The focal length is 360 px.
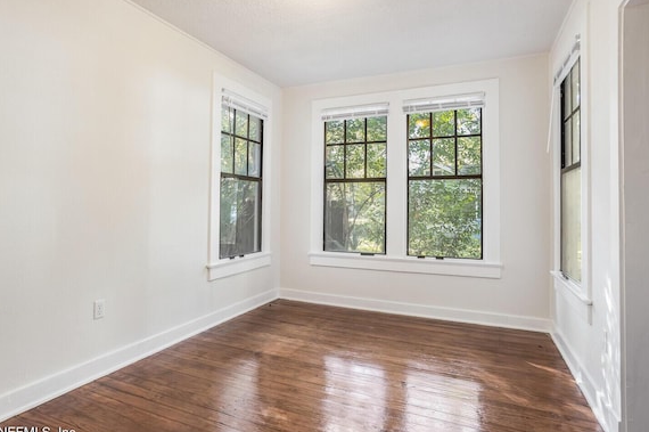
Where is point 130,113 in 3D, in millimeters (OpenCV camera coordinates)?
(-1446, -763, 2614)

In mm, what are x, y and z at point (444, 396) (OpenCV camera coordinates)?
(744, 1117, 2255)

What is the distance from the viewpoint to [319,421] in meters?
1.97

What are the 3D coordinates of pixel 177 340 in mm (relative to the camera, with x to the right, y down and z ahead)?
(-1270, 1066, 3060)

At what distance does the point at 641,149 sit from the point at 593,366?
132 centimetres

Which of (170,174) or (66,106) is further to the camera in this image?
(170,174)

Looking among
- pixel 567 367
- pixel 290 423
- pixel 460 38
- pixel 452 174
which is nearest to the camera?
pixel 290 423

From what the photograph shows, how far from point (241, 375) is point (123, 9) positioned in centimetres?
275

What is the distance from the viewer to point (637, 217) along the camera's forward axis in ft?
5.56

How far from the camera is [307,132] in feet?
14.6

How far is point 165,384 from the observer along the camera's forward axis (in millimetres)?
2335

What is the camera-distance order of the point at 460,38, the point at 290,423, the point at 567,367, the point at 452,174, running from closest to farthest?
the point at 290,423 → the point at 567,367 → the point at 460,38 → the point at 452,174

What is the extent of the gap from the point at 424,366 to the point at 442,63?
292 cm

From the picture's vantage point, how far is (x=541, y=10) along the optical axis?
273cm

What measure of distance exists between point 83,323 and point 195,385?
2.78ft

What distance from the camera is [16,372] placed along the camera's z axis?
1.98 m

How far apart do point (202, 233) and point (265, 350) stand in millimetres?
1222

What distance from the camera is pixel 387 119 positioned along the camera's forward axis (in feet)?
13.3

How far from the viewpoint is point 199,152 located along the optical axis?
330 centimetres

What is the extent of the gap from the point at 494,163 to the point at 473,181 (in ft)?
0.93

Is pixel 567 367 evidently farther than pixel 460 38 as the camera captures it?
No

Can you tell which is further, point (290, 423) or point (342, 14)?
point (342, 14)

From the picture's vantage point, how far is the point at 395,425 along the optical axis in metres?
1.94
